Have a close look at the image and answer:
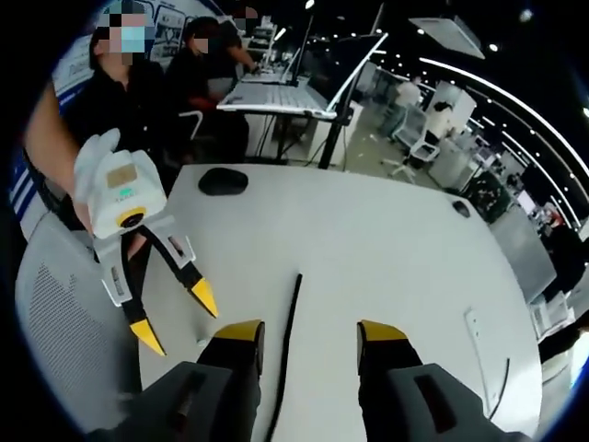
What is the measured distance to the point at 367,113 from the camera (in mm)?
3809

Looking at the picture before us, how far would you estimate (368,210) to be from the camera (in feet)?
1.40

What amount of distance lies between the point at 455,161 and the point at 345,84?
3360 millimetres

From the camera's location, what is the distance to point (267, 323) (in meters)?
0.22

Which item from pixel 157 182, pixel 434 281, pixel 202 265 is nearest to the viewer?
pixel 157 182

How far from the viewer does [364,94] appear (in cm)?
378.9

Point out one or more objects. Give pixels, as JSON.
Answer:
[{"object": "cable", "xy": [290, 322]}]

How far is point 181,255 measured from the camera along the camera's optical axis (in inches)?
6.49

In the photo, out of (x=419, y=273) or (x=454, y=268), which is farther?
(x=454, y=268)

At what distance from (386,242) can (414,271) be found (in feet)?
0.27

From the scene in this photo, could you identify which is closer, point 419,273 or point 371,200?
point 419,273

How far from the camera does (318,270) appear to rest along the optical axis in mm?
294

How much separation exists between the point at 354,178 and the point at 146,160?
48.5 cm

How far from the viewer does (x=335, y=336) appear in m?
0.23

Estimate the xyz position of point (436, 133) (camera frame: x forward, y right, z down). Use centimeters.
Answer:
(215.2, 200.3, -143.8)

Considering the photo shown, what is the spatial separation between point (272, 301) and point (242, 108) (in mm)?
370

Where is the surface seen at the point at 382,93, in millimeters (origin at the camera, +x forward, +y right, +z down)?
(3606, 1928, -3291)

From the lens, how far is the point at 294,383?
0.581 ft
